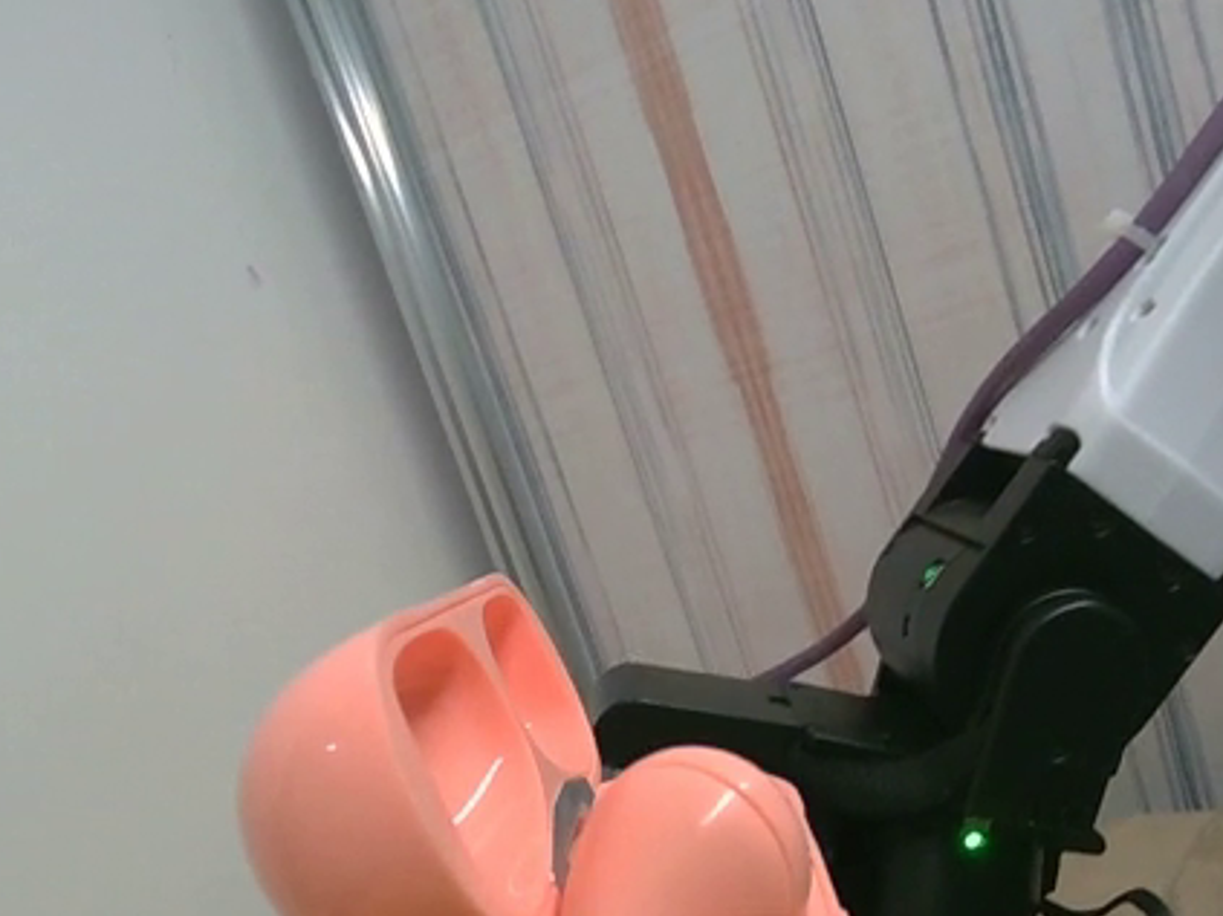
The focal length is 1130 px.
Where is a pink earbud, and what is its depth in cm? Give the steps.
Position in the image: (683, 897)
Endpoints: (565, 879), (808, 879)
Size in pixels = 808 − 565 = 243 px
True size ≈ 1.5 cm
Distance from the camera = focal length × true size / size in pixels = 1130 × 1.5 / 243 = 7.0 cm
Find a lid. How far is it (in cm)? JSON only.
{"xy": [414, 772], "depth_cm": 5.9}
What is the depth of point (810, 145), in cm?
75.3
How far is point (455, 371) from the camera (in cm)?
92.7
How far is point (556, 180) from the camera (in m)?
0.85
